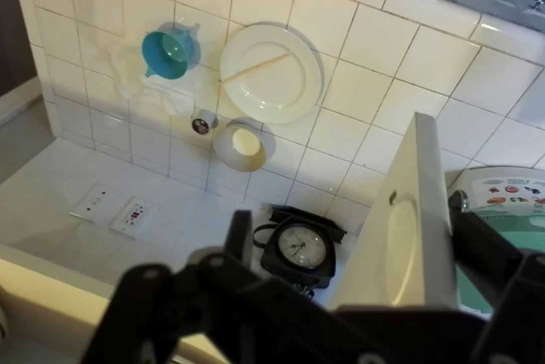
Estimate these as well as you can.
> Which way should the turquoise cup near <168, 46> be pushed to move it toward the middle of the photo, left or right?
right
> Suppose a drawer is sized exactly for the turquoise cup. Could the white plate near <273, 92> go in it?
no
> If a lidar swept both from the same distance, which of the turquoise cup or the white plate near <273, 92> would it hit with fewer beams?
the turquoise cup
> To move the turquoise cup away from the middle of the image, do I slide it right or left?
left
